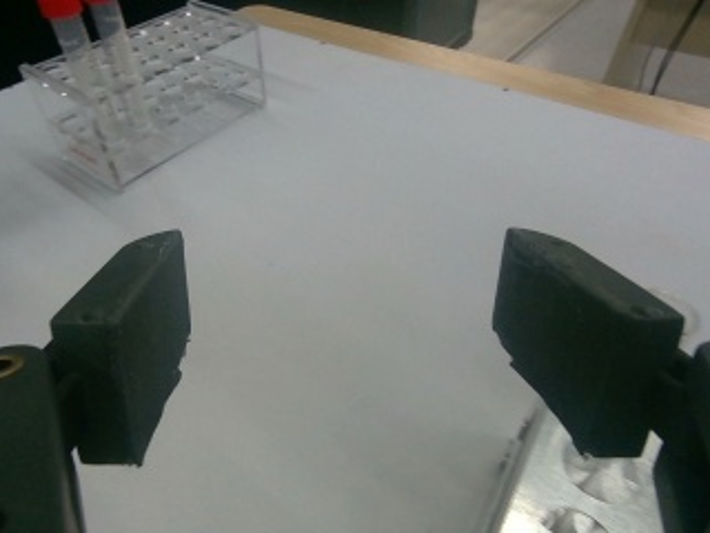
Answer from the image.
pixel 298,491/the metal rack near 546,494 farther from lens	pixel 298,491
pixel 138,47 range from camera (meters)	0.338
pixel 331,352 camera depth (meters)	0.245
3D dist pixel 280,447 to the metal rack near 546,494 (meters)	0.116
